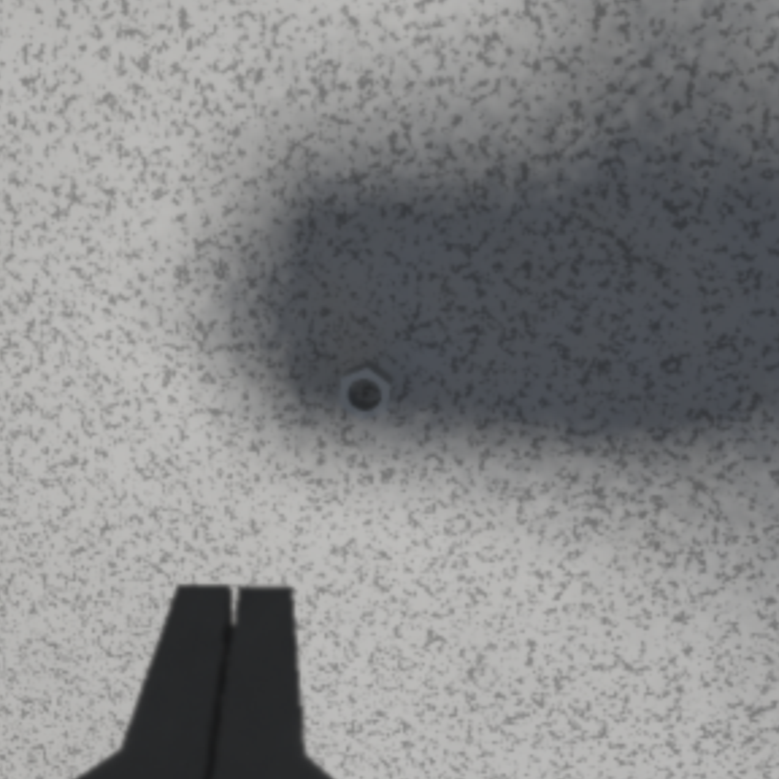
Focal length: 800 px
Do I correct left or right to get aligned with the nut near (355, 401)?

Should be right.

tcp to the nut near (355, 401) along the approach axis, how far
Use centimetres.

Roughly 9.6 cm ahead of the tips.

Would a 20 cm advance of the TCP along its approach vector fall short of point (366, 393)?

no

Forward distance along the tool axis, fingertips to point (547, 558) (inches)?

That'd be 3.4 in.

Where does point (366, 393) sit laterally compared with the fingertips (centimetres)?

2.7 cm right, approximately.

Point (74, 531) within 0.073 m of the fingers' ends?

no

